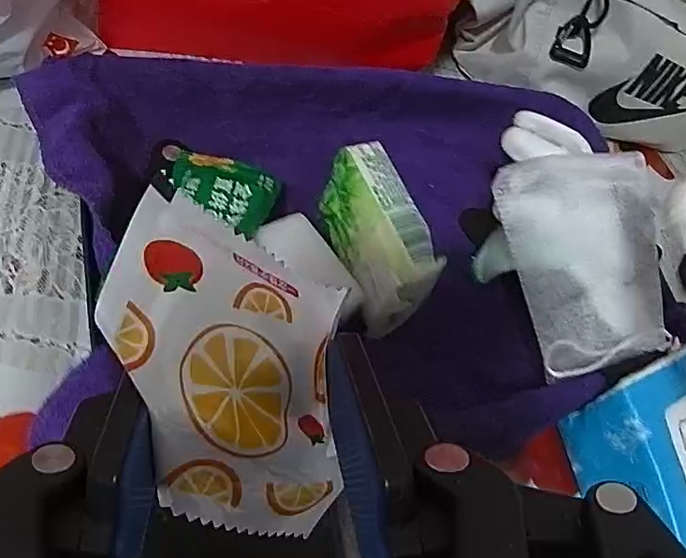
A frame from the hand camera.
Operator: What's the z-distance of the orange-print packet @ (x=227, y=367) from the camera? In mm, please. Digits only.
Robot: 106
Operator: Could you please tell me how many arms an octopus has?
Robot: An octopus has eight arms.
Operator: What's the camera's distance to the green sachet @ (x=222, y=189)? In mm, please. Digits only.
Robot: 249
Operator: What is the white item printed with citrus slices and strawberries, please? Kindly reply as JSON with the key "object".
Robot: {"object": "packet"}
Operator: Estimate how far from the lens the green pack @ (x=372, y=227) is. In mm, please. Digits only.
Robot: 242
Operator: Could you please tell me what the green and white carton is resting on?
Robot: A purple cloth
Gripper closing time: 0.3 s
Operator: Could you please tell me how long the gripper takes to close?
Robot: The gripper takes 0.3 s to close.
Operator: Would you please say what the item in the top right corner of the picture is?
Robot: A pale Nike bag
